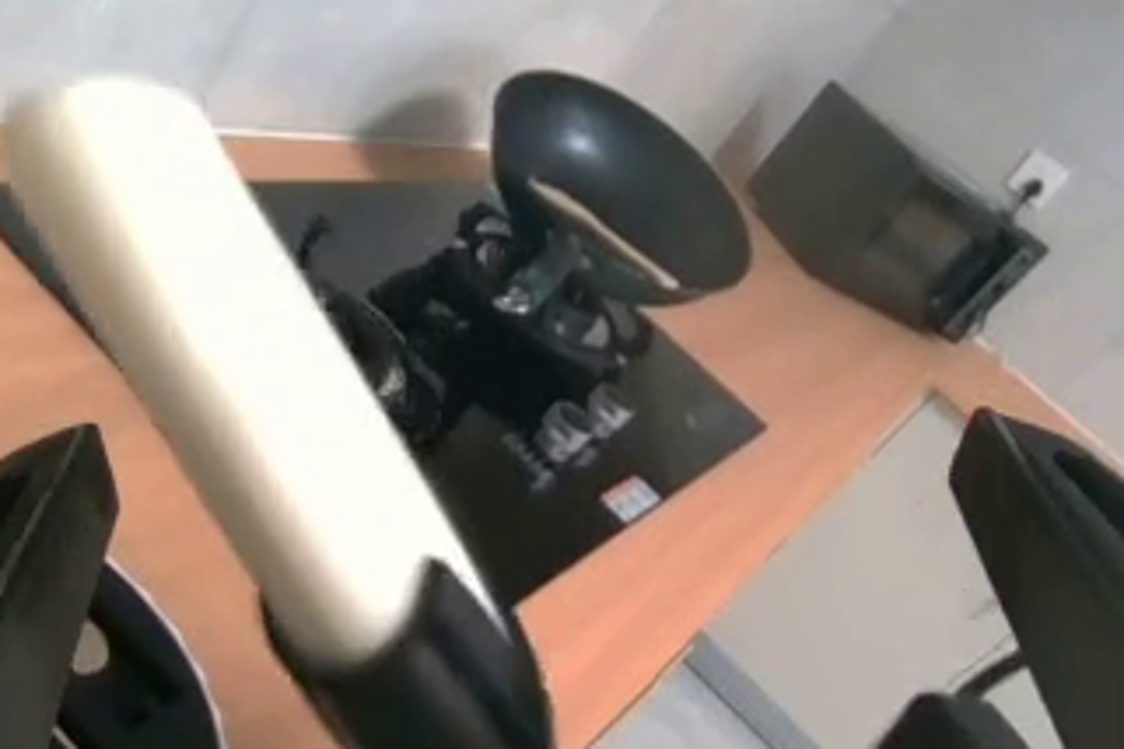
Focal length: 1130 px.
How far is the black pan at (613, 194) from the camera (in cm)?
101.1
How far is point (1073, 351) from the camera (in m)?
1.854
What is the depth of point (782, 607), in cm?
202.5
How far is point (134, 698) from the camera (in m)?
0.249
